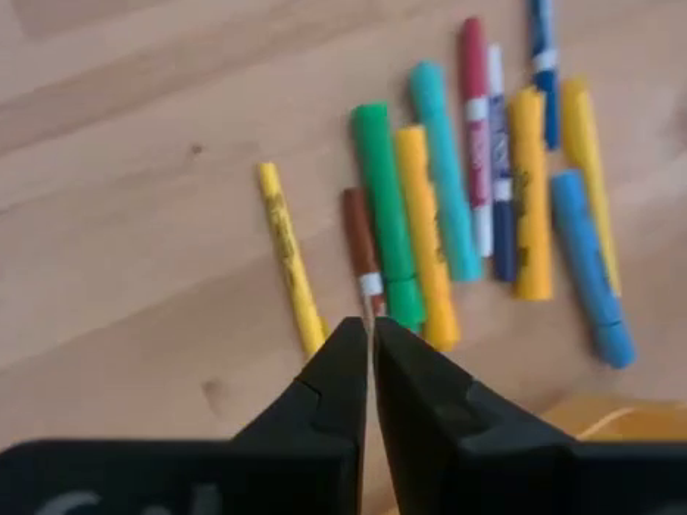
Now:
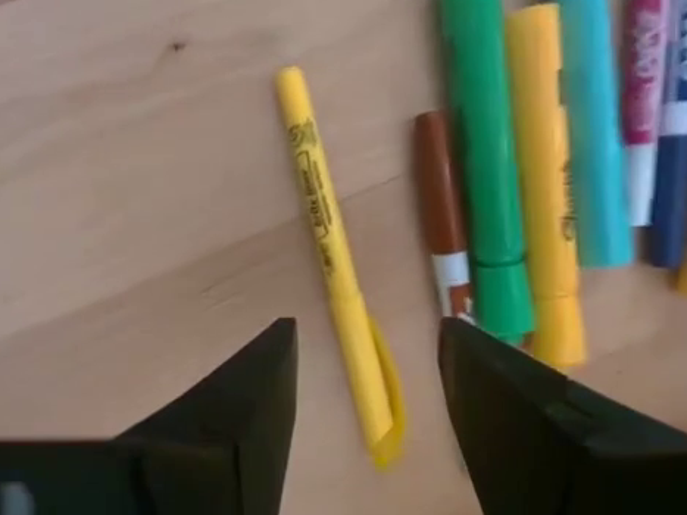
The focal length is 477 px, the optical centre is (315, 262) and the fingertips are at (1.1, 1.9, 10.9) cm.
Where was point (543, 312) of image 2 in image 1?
[430, 309]
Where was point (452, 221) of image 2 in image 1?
[369, 254]
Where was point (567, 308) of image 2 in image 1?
[444, 305]
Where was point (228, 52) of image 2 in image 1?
[228, 154]
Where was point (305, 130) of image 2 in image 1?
[276, 199]
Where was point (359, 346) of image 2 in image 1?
[315, 338]
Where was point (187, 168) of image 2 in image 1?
[200, 224]
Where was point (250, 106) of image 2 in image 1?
[241, 186]
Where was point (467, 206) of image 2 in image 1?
[378, 244]
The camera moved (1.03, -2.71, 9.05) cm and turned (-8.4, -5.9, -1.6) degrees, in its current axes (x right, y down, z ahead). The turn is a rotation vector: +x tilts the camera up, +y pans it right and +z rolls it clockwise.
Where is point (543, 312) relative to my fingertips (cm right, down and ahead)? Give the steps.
In image 1: (430, 309)
Lens distortion: small
Without the rotation = (430, 309) rotated by (8.4, 5.9, 1.6) degrees = (483, 243)
Shift in y = 243 - 312 = -69 px
Pixels from centre = 243 - 262 = -19 px
Depth = (focal length * move down - pixels from centre * move ahead) / shift = (477 * (-2.71) - (-19) * 9.05) / (-69) = (-1292.67 - (-171.95)) / (-69) = -1120.72 / (-69) = 16.2 cm
Right of the camera = (x - centre x) * depth / focal length = (543 - 315) * 16.2 / 477 = 7.7 cm
Down from the camera = (y - centre y) * depth / focal length = (312 - 262) * 16.2 / 477 = 1.7 cm
From the fingertips = (right, down, depth) - fingertips = (7.7, 1.7, 16.2) - (1.1, 1.9, 10.9) = (6.6, -0.2, 5.3) cm
If I closed now, would that point be between the fingertips? no
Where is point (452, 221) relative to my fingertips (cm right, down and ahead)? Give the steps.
In image 1: (369, 254)
Lens distortion: small
Without the rotation = (369, 254) rotated by (8.4, 5.9, 1.6) degrees = (422, 185)
Shift in y = 185 - 221 = -36 px
Pixels from centre = 185 - 262 = -77 px
Depth = (focal length * move down - pixels from centre * move ahead) / shift = (477 * (-2.71) - (-77) * 9.05) / (-36) = (-1292.67 - (-696.85)) / (-36) = -595.82 / (-36) = 16.6 cm
Right of the camera = (x - centre x) * depth / focal length = (452 - 315) * 16.6 / 477 = 4.8 cm
Down from the camera = (y - centre y) * depth / focal length = (221 - 262) * 16.6 / 477 = -1.4 cm
From the fingertips = (right, down, depth) - fingertips = (4.8, -1.4, 16.6) - (1.1, 1.9, 10.9) = (3.7, -3.3, 5.7) cm
If I closed now, would that point be between the fingertips? no
